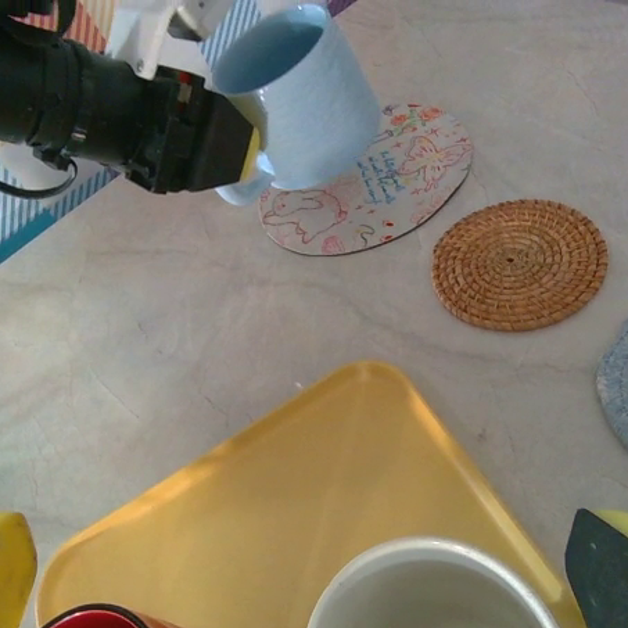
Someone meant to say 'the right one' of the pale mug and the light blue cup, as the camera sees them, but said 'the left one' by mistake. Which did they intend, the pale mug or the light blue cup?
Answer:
The pale mug
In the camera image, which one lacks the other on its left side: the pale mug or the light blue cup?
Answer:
The light blue cup
